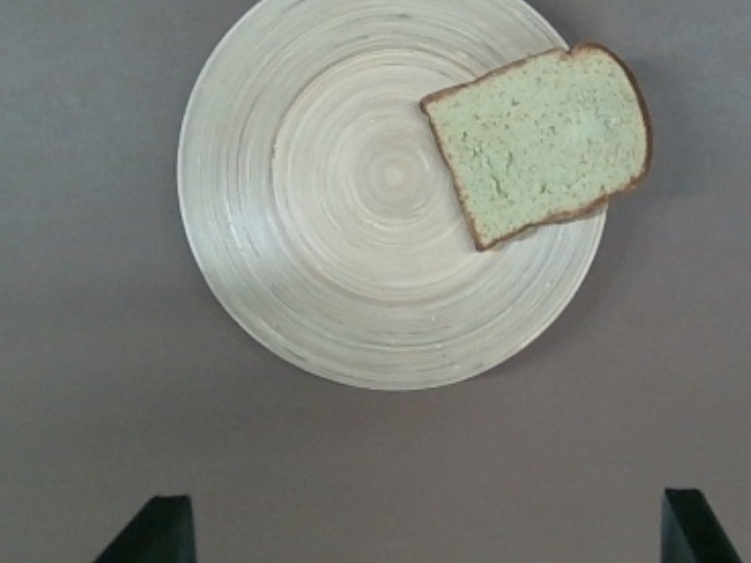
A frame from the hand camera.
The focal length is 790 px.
Prompt: If the robot's other arm moved the bread located at (545, 137) into line with this gripper, toward which side of the image would it move it?
Response: left

Prompt: The plate located at (327, 235) is where the bread located at (545, 137) has to end up. Which way does it move, left or right?
Response: left

Prompt: If the gripper travels 0.29 meters the way it's pointing, do its fingertips pass the point level with the plate located at (327, 235)? (Y/N)
Response: N

